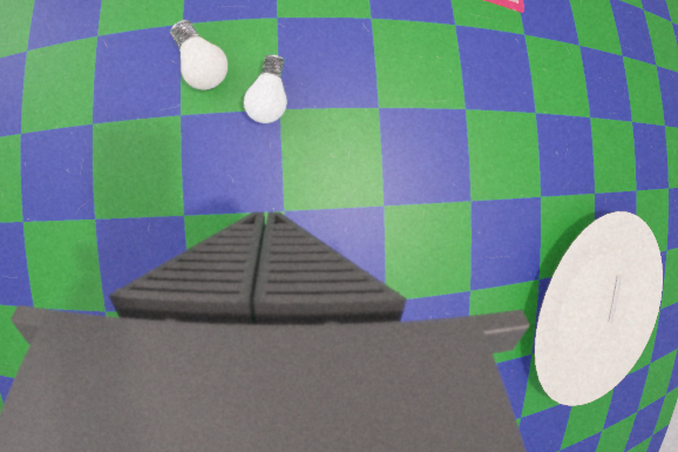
**Question:** Advance the TCP 2.3 inches along its approach direction: would it remain short of the plate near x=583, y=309?
**Answer:** No.

**Question:** Tell me whether the plate is left or right of the end effector.
**Answer:** right

**Question:** How big is the sideways gap from the hand to the bulb near x=198, y=58, and which way? (in inches) Use signs: + is right.
**Answer:** -1.6

